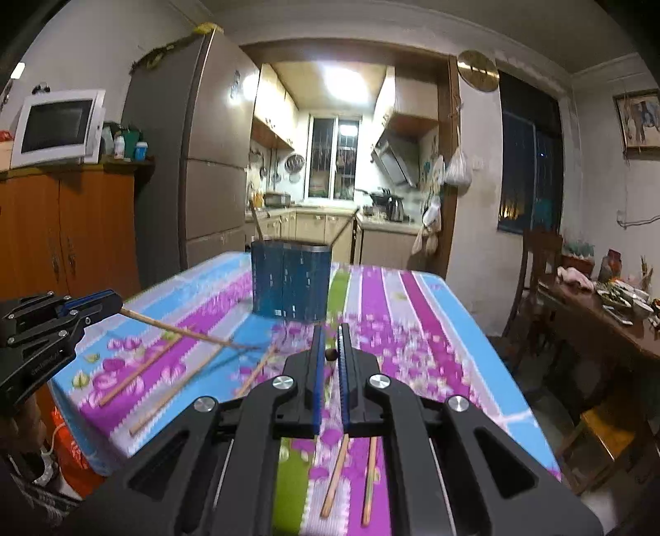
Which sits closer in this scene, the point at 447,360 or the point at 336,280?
the point at 447,360

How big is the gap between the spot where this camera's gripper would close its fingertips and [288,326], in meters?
0.33

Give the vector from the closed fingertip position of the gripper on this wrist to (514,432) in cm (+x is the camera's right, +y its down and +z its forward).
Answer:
(22.3, 15.9, 7.2)

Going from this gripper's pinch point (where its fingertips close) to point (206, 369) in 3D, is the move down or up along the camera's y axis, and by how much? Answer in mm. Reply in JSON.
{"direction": "down", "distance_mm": 97}

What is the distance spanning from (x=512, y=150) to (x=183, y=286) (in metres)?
2.10

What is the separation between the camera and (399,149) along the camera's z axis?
2.20 metres

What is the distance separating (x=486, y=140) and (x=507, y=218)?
58.4 centimetres

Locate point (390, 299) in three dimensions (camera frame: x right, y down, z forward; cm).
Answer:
(14.2, 6.3, 59.7)

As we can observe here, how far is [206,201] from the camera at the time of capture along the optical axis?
40.63 inches

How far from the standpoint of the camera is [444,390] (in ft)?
0.96

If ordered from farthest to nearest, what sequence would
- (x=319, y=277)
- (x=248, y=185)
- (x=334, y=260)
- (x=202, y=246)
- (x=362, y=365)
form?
(x=334, y=260) > (x=248, y=185) > (x=202, y=246) > (x=319, y=277) > (x=362, y=365)

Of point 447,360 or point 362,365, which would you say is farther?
point 447,360

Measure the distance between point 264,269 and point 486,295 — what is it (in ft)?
5.65

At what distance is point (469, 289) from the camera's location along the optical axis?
1.59m

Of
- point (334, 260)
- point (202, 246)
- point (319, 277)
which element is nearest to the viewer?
point (319, 277)

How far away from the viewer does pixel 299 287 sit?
0.44 m

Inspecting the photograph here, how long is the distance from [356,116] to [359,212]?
171.3 cm

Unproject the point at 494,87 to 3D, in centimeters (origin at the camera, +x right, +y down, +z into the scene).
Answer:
(117.2, -133.4, 115.8)

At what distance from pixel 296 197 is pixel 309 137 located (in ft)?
3.18

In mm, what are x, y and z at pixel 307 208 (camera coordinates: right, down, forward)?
(-317, -845, 3265)

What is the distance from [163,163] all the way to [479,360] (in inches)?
50.15

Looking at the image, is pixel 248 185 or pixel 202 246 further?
pixel 248 185

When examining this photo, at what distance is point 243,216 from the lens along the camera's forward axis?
1420 mm

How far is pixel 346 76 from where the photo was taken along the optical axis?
2.08 metres

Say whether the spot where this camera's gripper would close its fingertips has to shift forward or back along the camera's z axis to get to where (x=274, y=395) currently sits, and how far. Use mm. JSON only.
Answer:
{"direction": "back", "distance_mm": 57}

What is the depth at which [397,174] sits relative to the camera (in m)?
2.54

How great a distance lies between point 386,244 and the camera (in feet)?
6.01
